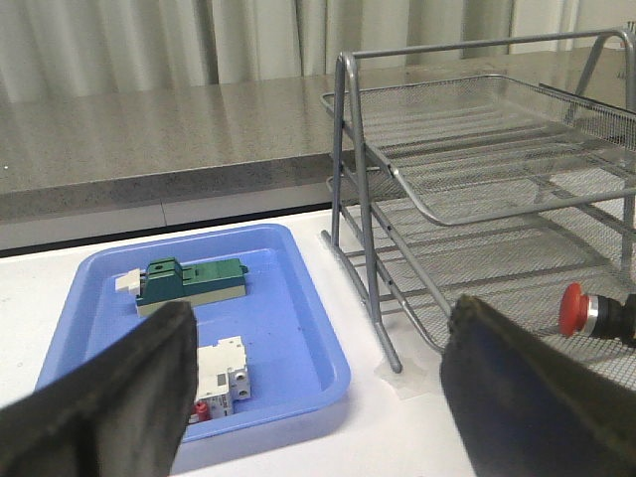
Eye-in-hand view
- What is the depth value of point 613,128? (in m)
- Approximately 0.488 meters.
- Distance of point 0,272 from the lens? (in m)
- 0.648 meters, roughly.
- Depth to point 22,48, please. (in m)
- 1.142 meters or so.
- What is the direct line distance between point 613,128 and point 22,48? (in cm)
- It comes to 121.9 centimeters.
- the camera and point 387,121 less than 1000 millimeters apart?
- yes
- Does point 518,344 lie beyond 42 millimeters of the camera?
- yes
